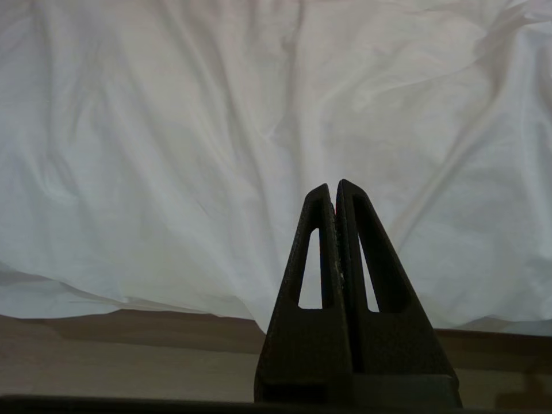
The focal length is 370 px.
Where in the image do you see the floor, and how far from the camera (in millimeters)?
(76,356), 969 millimeters

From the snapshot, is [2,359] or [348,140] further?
[2,359]

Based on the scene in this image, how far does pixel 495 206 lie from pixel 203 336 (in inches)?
30.80

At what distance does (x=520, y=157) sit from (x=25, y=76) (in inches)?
19.10

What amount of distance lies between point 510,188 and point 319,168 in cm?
16.2

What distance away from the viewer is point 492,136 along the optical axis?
0.298m

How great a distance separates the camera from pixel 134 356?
0.937 m

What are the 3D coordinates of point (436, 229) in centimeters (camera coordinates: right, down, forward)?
(13.6, 1.9, 30.8)

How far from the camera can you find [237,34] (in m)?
0.453

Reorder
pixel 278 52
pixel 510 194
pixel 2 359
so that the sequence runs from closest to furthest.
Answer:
1. pixel 510 194
2. pixel 278 52
3. pixel 2 359

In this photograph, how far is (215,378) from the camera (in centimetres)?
87.2

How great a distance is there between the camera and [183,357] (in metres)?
0.906

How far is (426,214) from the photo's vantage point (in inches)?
12.10

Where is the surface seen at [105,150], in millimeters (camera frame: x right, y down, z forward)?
(-157, -52, 358)

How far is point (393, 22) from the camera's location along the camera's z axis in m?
0.437

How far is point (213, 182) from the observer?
13.48 inches

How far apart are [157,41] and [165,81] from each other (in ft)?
0.273

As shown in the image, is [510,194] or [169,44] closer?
[510,194]
